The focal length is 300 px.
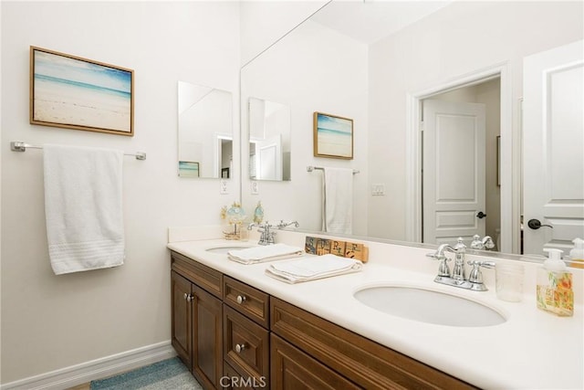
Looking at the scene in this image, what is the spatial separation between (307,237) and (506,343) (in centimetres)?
106

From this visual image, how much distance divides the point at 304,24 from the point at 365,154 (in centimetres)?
93

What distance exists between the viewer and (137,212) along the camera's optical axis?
1.88 m

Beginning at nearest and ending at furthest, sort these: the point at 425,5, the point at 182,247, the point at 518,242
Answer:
the point at 518,242 → the point at 425,5 → the point at 182,247

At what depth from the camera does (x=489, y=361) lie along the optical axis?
0.53 meters

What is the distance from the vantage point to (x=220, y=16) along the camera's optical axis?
2.22 m

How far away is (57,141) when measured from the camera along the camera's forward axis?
1639mm

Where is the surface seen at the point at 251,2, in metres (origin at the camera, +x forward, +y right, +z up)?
(2.18, -0.29, 1.38)

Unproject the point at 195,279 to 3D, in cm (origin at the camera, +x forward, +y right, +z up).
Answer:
(159, -50, -44)

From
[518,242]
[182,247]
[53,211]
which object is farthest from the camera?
[182,247]

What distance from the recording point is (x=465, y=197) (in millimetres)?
1082

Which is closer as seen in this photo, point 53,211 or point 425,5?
point 425,5

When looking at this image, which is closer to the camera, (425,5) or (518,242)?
(518,242)

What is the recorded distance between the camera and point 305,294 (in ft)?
2.95

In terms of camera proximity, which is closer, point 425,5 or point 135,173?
point 425,5

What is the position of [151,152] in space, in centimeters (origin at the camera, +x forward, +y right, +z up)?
(193, -89, 27)

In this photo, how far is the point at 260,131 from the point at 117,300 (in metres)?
1.39

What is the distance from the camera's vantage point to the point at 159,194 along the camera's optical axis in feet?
6.41

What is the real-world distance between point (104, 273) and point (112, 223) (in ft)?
1.02

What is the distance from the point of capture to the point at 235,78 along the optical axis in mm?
2305

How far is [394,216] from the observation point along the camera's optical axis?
129 centimetres

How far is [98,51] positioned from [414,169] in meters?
1.85

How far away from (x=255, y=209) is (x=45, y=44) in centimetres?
149
